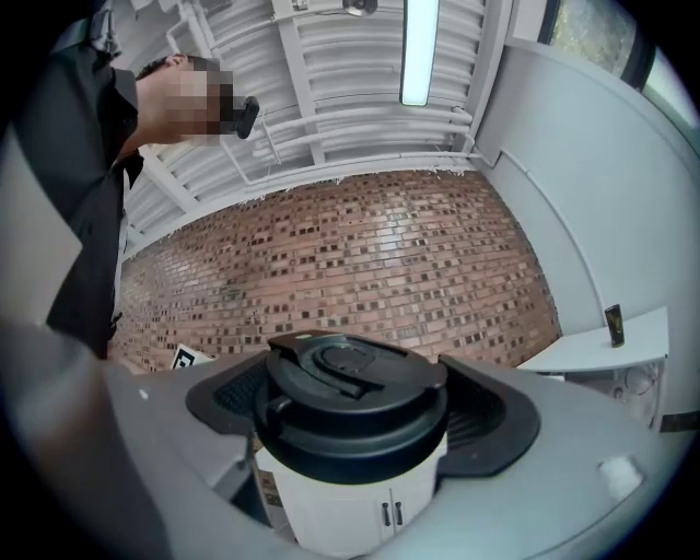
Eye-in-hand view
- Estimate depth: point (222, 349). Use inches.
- I'd estimate 34.6in.
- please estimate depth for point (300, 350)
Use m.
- 0.080m, roughly.
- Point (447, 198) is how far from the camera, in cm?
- The camera is 118.3cm from point (447, 198).
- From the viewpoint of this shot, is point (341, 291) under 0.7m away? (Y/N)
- N
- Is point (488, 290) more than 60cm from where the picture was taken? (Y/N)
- Y
